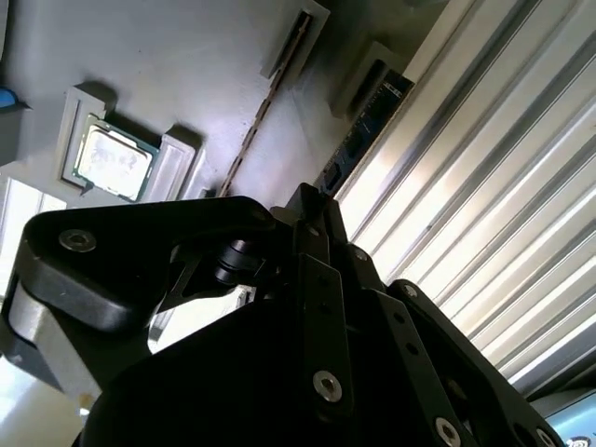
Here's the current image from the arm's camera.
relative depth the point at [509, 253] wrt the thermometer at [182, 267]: Not in frame.
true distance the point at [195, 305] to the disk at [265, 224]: Can't see any disk.
